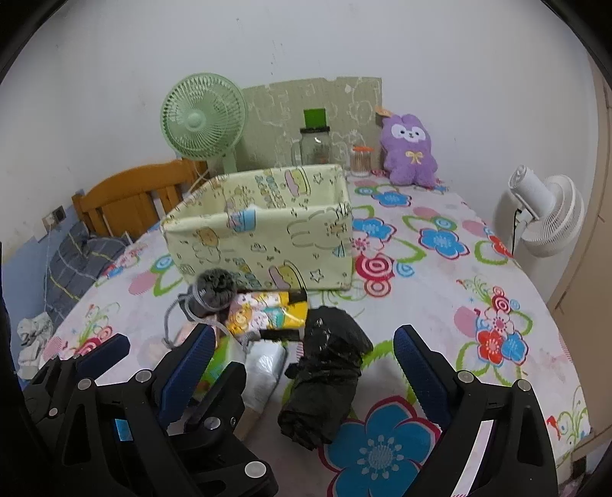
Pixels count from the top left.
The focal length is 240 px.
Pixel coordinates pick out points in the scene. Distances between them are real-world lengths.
Query: Distance of pixel x=195, y=206 relative to pixel x=187, y=379? Round it. Tell me briefly.
Result: Straight line: 25 centimeters.
Query: From this vantage point, how far off is pixel x=288, y=194? Round it. Tell me briefly.
Result: Estimated at 33 centimeters.
Query: How far is pixel x=379, y=374 to pixel x=458, y=188? Round it. Tell me briefly.
Result: About 69 centimeters, straight-line.
Query: Give me the range from the camera to pixel x=506, y=274. Round it. Answer in a sentence.
Result: The depth is 23 centimeters.
